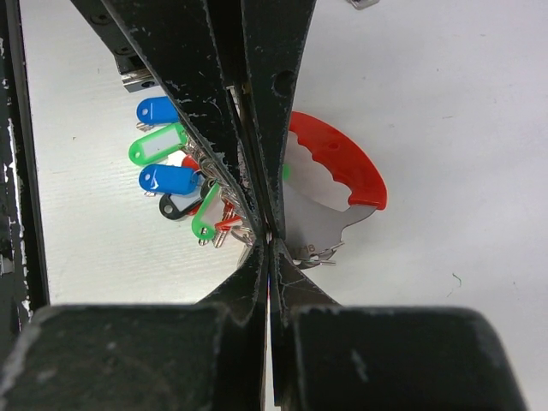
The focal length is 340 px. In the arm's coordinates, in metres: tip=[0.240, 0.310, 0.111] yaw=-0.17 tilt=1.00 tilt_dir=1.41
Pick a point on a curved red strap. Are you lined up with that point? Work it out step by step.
Curved red strap: pixel (343, 158)
Spot straight below the gripper: (272, 243)
Gap right in the picture ≈ 0.042 m
Gap up in the picture ≈ 0.049 m
Picture right, in the arm's axes = (cos(yaw), sin(yaw)) = (cos(-0.17), sin(-0.17)) = (0.986, -0.169)
Picture up, in the arm's axes = (-sin(yaw), cos(yaw)) = (0.169, 0.986)
Move = gap right × picture right + gap up × picture up = 0.042 × (0.986, -0.169) + 0.049 × (0.169, 0.986) = (0.050, 0.041) m
New position = tip + move = (0.240, 0.310) + (0.050, 0.041) = (0.290, 0.351) m
Length of the move = √(0.050² + 0.041²) = 0.065 m
Lined up (within 0.02 m)? 0.065 ≥ 0.02, so no
